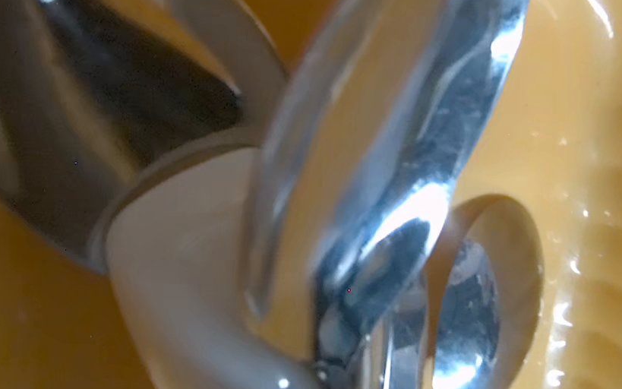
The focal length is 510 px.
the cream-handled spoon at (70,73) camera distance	7.6 centimetres
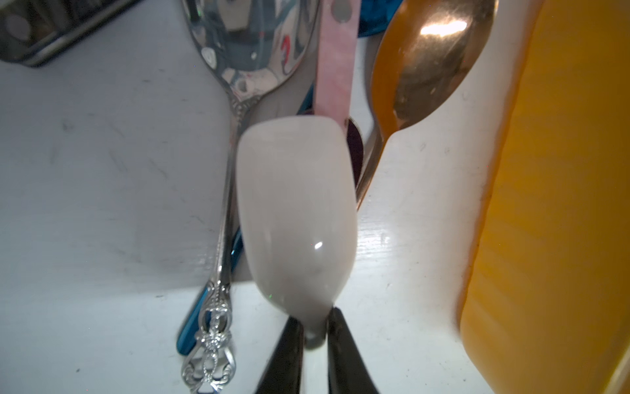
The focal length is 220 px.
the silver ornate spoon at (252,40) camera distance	7.8 centimetres
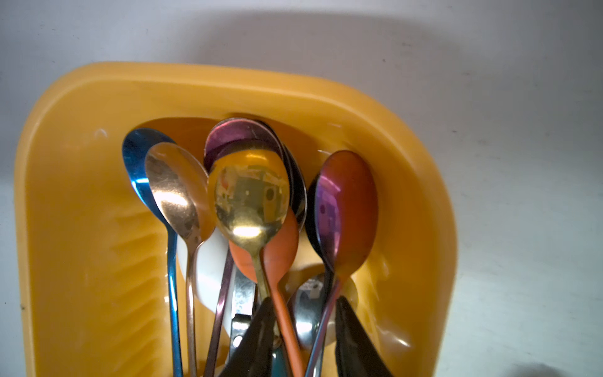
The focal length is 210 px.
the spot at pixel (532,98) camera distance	10.3 centimetres
